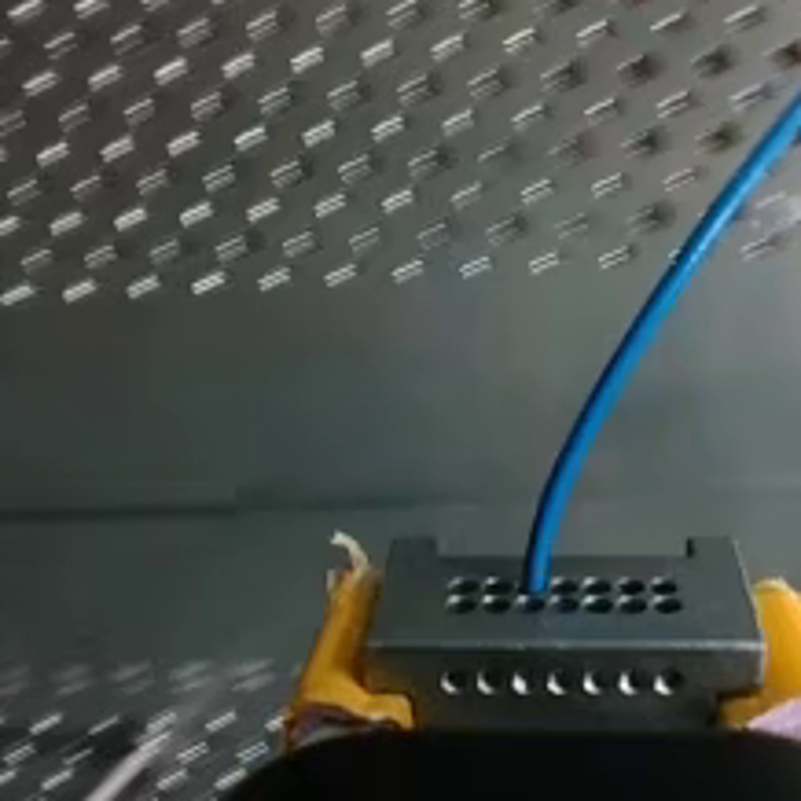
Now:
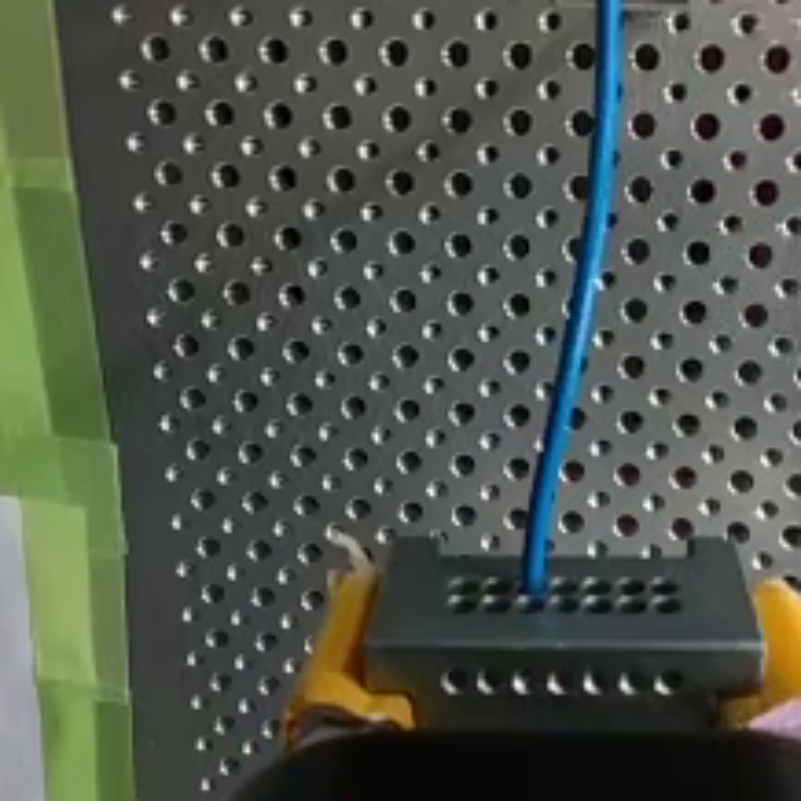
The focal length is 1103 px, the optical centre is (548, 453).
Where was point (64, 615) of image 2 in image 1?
out of view
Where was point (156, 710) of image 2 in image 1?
out of view
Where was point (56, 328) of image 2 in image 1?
out of view
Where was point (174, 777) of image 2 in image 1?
out of view
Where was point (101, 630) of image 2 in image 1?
out of view
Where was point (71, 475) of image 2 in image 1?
out of view
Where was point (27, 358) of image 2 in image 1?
out of view
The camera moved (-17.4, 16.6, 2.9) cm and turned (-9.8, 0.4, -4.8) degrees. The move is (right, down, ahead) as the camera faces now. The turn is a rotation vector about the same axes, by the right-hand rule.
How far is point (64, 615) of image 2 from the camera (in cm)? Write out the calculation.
Match in image 1: out of view, so can't triangulate
Depth: about 44.6 cm
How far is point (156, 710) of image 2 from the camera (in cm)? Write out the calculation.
Match in image 1: out of view, so can't triangulate
Depth: about 45.8 cm
